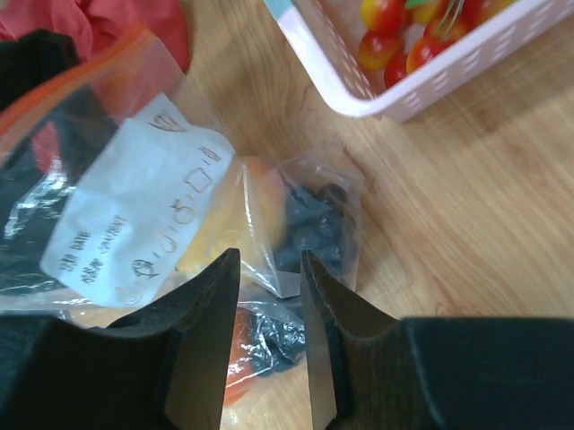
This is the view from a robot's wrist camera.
Give me the depth of the spot at 316,116.
Approx. 24 cm.
how far away is the spot at 515,142 from the camera in this shot
Approx. 19 cm.
distance camera the spot at 468,111
Approx. 20 cm.
Which is the far one, the spot at 129,195 or the spot at 203,417?
The spot at 129,195.
Compute the depth of the spot at 41,88 in camera coordinates.
Approx. 15 cm.
I need to know if the spot at 164,244 is closer than 6.8 cm to the camera.
No.
